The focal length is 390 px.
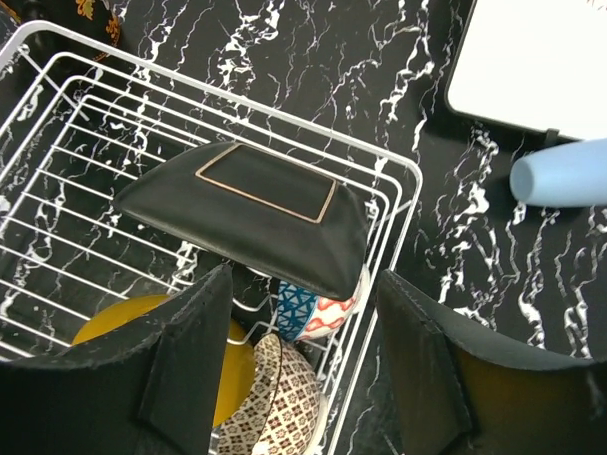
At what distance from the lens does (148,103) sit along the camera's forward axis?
1.571ft

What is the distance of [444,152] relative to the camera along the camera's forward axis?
0.487m

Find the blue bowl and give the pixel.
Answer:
(317, 309)

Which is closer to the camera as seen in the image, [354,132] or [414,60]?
[354,132]

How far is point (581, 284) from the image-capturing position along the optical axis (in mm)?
450

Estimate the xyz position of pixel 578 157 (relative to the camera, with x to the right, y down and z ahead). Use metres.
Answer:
(0.300, -0.076, 0.421)

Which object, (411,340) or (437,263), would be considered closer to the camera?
(411,340)

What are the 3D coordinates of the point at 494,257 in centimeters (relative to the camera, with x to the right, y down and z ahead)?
(22.3, 3.5, 45.3)

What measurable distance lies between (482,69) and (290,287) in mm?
349

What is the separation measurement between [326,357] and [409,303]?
1.057ft

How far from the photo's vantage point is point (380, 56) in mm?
523

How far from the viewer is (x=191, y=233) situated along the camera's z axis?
0.270 metres

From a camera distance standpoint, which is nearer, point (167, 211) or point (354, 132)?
point (167, 211)

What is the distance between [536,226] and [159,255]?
1.450ft

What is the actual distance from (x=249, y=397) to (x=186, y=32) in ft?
1.496

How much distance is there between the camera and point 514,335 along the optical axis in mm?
429

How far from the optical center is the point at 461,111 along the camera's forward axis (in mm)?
470

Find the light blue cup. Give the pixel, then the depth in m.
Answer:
(572, 172), 0.419 m

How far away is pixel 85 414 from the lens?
0.178 feet
